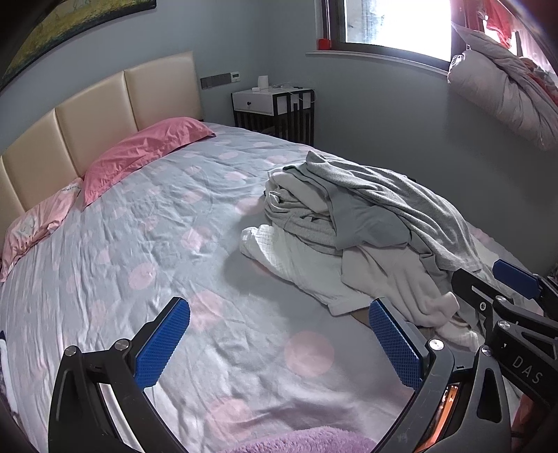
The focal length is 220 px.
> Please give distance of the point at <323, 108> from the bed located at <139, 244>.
approx. 1452 millimeters
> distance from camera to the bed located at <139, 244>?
approx. 451 millimeters
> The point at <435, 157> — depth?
approx. 963 millimeters
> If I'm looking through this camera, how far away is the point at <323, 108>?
approx. 1330 millimeters
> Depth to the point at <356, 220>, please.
approx. 324 millimeters
